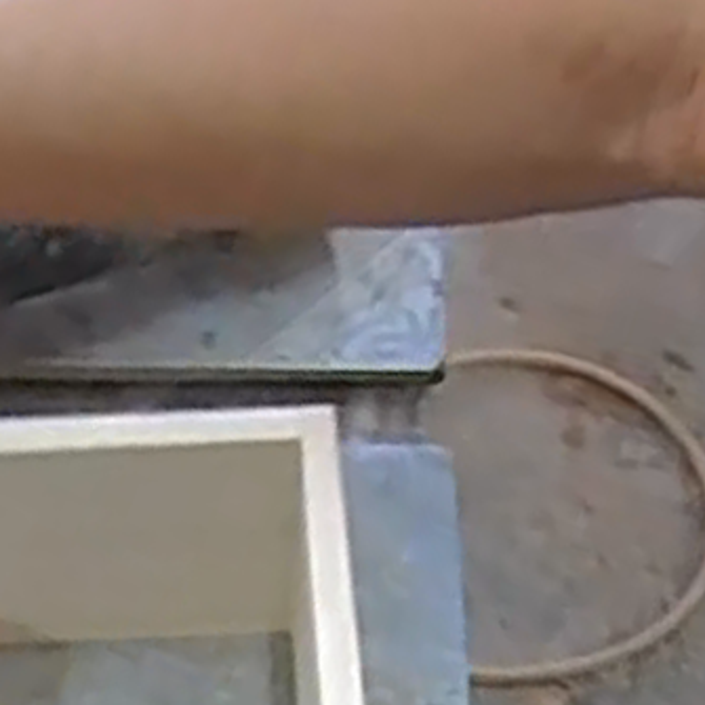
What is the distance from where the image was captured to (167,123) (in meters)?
0.337

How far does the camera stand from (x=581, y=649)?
3.798 feet

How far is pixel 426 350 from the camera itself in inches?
18.52

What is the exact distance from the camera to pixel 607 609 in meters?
1.182

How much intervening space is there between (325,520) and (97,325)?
157 mm

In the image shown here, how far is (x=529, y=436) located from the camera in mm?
1267

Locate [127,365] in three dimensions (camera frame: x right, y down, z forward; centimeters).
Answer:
(-6.4, 0.4, 46.3)

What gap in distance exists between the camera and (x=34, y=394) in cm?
46.7

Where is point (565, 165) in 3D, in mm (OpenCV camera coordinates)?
(43, -38, 335)

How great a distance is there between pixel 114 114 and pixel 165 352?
13.7cm

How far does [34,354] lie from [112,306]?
27 mm

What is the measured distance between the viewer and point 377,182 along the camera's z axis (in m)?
0.344

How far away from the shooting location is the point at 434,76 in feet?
1.064

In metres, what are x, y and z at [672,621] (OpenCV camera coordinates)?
(0.225, 0.190, 1.176)

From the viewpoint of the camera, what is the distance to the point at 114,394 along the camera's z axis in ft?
1.540
